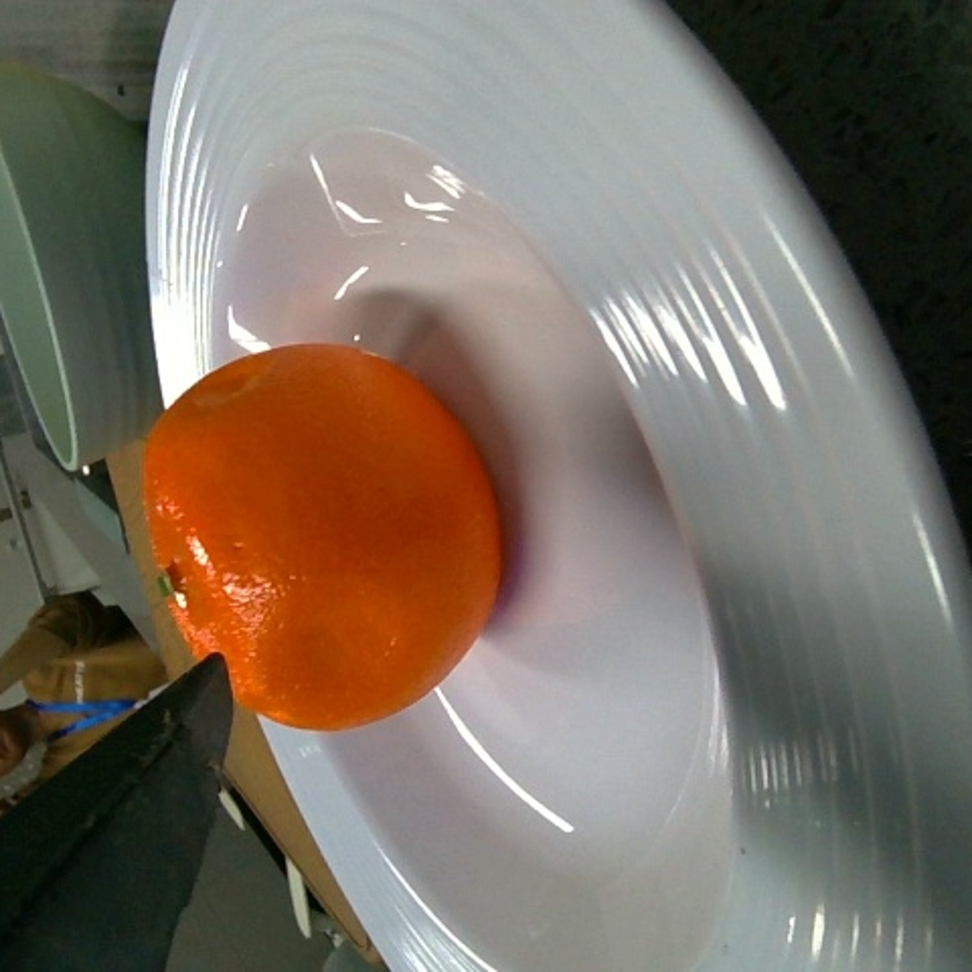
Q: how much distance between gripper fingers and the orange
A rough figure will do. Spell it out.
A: Forty-eight millimetres
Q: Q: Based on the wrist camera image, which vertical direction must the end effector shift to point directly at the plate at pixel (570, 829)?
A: Down
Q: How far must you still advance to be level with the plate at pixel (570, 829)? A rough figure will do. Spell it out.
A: Twenty-seven millimetres
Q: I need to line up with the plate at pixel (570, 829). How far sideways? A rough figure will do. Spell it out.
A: Right: eleven millimetres
